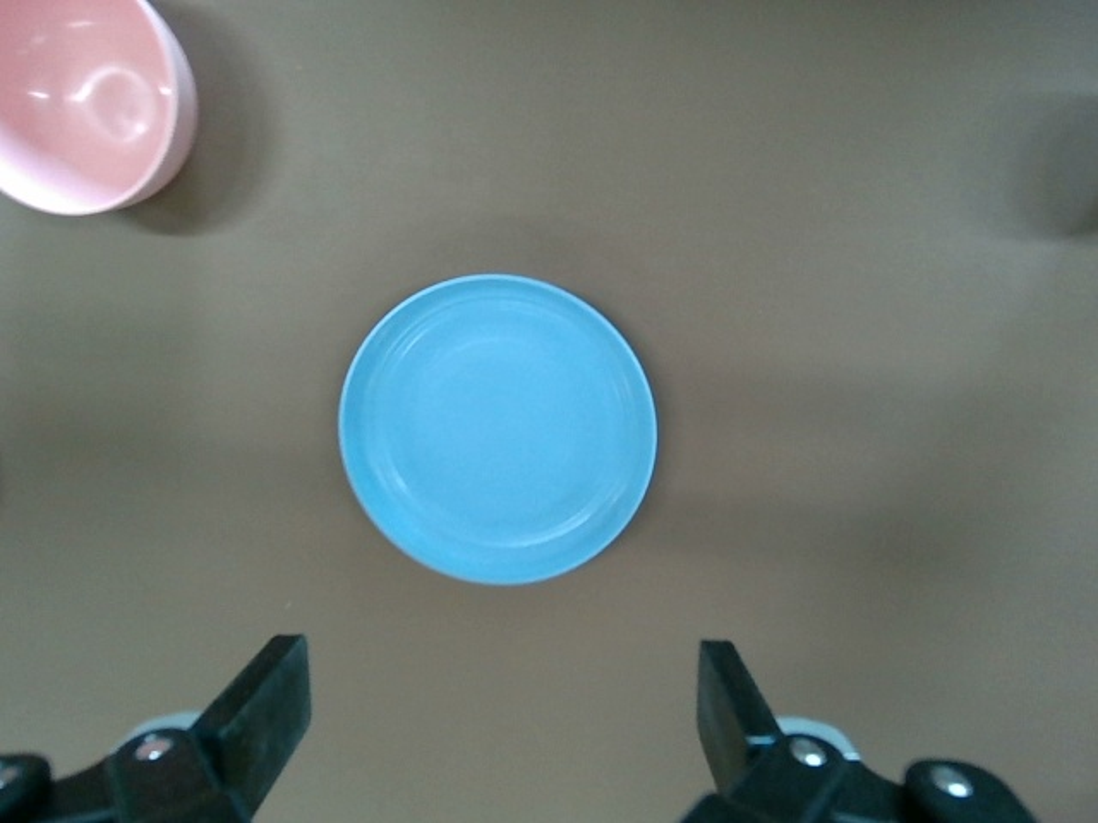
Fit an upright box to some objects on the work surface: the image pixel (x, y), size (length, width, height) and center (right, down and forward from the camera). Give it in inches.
1. blue plate: [496, 429], [7.8, 7.7, 0.7], [-1.3, 0.6, 17.0] in

